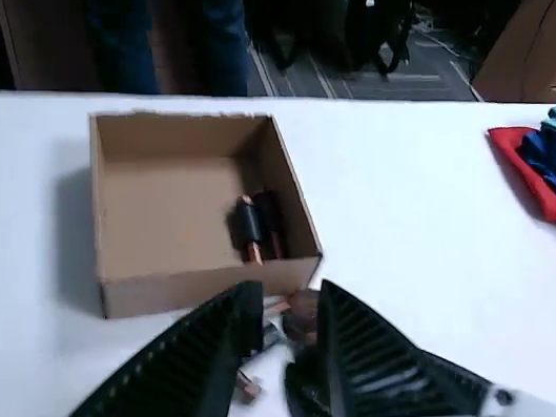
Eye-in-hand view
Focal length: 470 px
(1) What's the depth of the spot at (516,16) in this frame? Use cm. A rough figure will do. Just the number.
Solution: 184
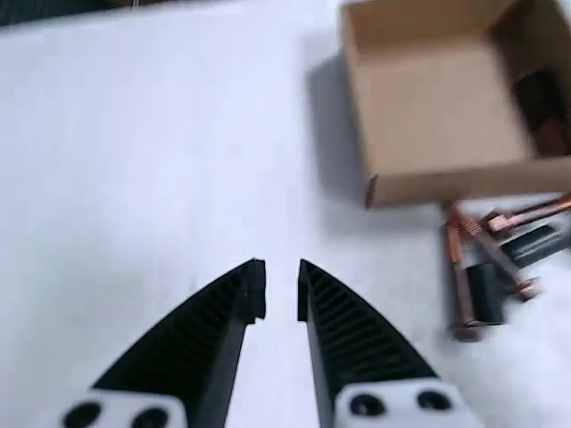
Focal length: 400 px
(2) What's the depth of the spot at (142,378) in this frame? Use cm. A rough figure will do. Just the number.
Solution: 8
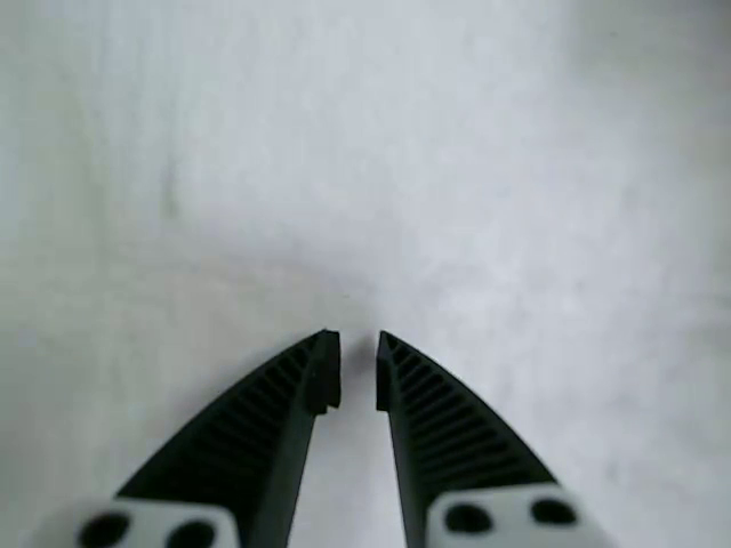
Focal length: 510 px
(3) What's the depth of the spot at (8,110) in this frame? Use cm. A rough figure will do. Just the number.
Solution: 15
